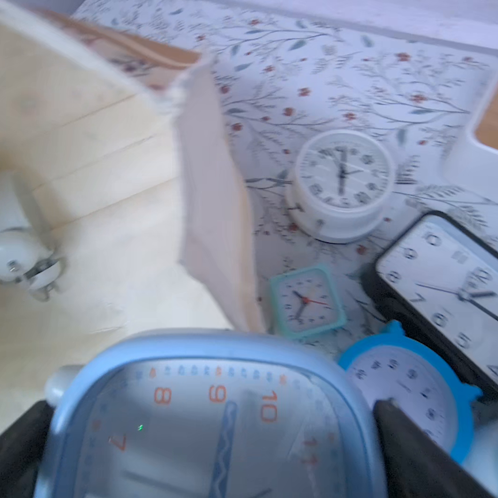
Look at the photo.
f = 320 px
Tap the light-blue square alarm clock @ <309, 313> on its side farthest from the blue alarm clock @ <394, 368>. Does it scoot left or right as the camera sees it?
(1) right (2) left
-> (1)
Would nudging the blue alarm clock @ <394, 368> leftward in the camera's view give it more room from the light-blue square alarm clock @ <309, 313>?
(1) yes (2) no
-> (2)
